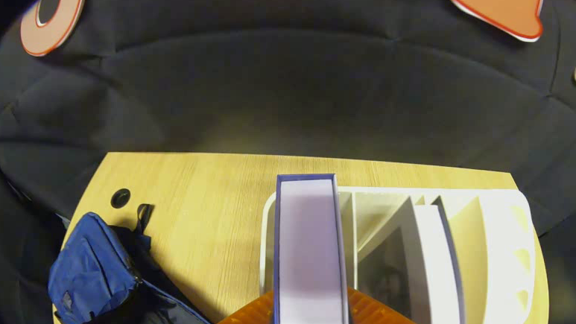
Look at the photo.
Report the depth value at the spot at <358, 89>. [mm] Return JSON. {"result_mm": 283}
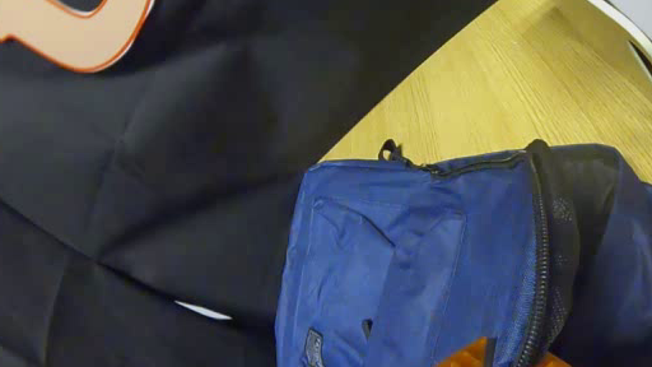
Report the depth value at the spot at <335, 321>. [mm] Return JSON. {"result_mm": 363}
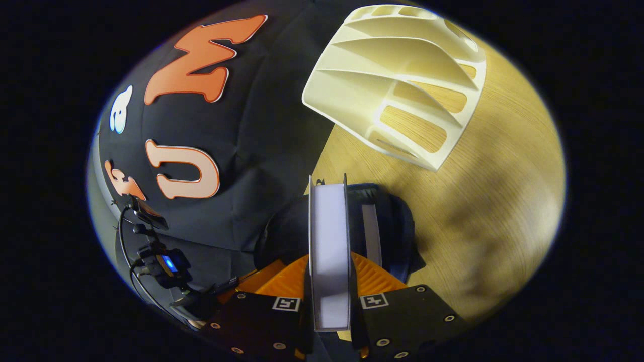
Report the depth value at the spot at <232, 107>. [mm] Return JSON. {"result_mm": 335}
